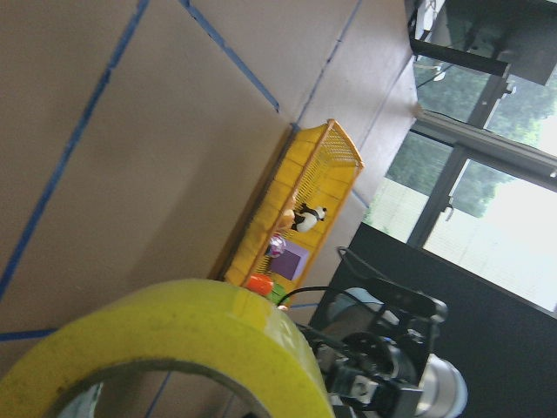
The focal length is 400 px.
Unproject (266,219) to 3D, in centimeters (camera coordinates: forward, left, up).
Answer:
(73.8, 2.2, -1.4)

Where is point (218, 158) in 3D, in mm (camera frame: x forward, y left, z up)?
(597, 89, 79)

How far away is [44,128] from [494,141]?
137.0cm

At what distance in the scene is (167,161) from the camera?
511 mm

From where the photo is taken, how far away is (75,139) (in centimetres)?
39.2

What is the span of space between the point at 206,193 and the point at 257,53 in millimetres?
214

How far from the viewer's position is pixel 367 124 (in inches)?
42.59

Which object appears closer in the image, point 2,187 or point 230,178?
point 2,187

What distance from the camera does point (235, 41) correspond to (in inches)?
20.40

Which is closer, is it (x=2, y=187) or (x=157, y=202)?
(x=2, y=187)

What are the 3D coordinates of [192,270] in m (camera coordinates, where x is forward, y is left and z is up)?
(0.672, 0.143, -0.098)

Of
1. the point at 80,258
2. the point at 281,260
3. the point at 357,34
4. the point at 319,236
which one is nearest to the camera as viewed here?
the point at 80,258

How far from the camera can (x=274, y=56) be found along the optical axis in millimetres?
601

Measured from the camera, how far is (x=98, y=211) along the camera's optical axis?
1.490 feet

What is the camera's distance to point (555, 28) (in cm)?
99.9

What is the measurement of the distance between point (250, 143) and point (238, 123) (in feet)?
0.184

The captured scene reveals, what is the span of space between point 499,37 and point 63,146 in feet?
3.945

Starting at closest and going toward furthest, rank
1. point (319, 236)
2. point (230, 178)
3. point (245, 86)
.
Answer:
point (245, 86) → point (230, 178) → point (319, 236)

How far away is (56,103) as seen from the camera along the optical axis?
1.183 feet

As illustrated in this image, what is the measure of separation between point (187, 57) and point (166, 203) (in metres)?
0.189

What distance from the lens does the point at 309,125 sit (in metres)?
0.798

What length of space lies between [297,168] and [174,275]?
28.2 cm
